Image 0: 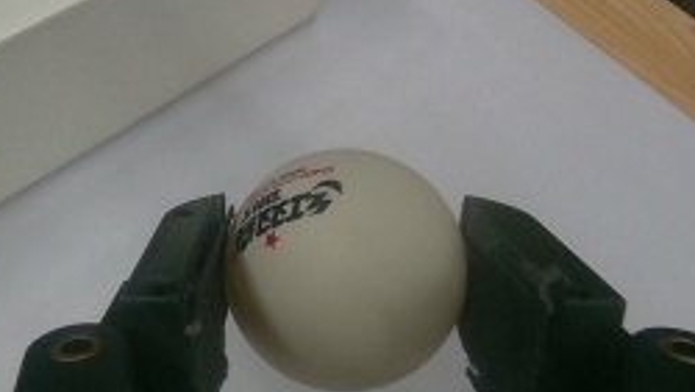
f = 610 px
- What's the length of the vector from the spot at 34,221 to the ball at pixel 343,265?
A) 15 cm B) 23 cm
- B
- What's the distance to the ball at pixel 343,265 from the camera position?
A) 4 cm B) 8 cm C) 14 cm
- B
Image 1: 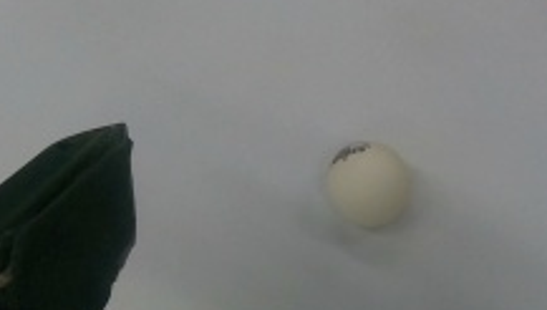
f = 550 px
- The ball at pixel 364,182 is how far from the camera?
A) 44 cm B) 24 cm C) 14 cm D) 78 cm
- B
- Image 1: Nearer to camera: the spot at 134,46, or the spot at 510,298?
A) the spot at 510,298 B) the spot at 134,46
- A
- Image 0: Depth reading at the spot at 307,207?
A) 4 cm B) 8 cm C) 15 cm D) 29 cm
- B
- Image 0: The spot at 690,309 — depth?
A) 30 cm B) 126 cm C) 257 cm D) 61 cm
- A
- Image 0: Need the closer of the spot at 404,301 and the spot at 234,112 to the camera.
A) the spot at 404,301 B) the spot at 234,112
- A
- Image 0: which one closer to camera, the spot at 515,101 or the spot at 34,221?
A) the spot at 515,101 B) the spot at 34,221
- B
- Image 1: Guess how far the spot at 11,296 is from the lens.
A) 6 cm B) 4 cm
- A
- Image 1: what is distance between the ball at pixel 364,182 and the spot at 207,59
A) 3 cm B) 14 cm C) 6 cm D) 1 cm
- B
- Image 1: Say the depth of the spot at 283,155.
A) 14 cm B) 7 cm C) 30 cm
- C
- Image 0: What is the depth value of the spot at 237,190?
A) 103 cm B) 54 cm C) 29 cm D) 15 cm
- C
